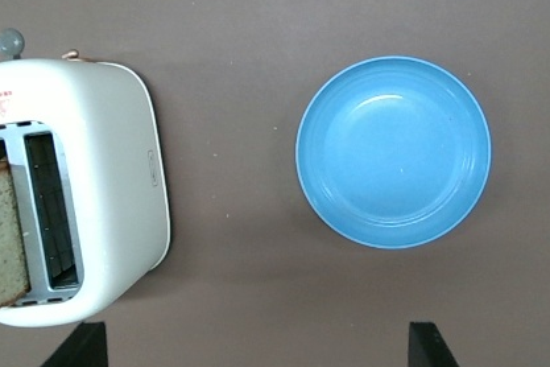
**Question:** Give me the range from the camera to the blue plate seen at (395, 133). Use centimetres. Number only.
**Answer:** 53.5

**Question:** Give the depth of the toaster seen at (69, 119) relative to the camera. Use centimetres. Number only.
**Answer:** 40.3

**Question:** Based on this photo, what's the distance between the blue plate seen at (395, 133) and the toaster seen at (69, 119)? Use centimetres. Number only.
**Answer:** 31.3

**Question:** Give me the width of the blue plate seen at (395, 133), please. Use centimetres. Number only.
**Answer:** 19.6

